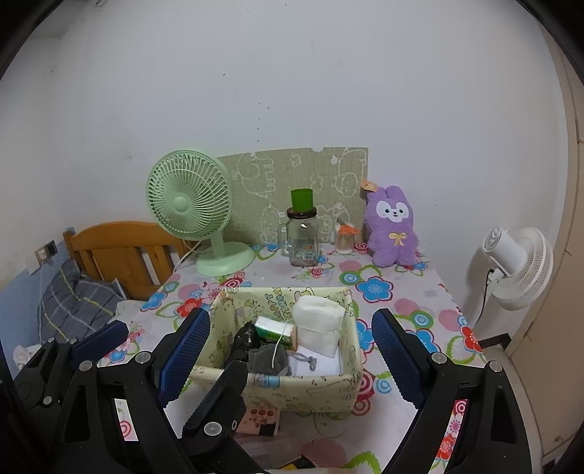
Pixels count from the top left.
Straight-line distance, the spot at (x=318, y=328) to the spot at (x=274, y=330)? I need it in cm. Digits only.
5.9
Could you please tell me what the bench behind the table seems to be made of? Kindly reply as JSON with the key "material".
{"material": "wood"}
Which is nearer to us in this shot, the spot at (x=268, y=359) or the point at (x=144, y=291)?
spot at (x=268, y=359)
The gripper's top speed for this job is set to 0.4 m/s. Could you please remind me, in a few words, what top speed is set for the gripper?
0.4 m/s
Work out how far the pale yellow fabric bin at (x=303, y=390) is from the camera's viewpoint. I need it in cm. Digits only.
19.5
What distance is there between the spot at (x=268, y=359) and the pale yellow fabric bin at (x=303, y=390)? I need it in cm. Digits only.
7.9
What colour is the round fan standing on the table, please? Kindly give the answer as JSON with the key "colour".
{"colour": "green"}
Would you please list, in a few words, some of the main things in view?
Two fans, a plush toy, a jar, a bin, a table and a bench
